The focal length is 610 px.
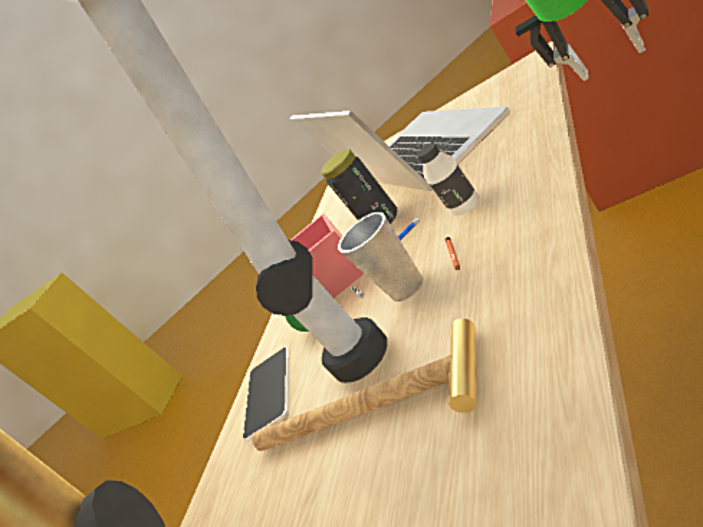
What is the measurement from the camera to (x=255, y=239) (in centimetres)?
66.4

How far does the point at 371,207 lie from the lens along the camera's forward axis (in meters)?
1.00

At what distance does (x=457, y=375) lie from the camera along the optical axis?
59.7 centimetres

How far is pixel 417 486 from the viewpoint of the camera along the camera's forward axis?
56.1 centimetres

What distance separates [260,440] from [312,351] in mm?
168

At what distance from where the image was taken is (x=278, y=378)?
861 mm

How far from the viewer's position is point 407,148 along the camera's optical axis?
1.20 meters

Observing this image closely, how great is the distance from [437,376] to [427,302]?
0.17 meters

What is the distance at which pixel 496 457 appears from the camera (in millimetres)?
528

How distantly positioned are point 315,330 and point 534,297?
0.839ft

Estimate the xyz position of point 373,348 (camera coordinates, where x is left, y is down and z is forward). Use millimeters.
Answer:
(-26, 103, 735)

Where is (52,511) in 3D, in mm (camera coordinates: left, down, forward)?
(270, 225, 544)

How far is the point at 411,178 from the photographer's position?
102.0 cm

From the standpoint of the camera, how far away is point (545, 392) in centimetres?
54.7

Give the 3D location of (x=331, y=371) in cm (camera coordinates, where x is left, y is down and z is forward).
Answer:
(2.5, 13.3, 74.8)

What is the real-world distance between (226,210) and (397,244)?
24.1 centimetres
